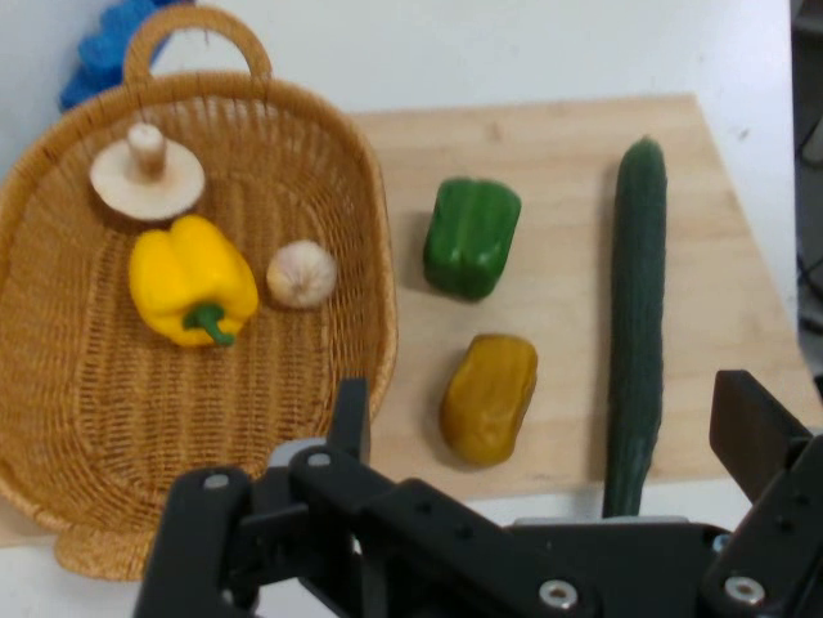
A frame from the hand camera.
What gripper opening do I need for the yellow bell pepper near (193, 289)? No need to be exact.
around 8 cm
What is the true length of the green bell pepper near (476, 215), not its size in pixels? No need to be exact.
around 9 cm
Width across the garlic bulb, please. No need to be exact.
around 5 cm
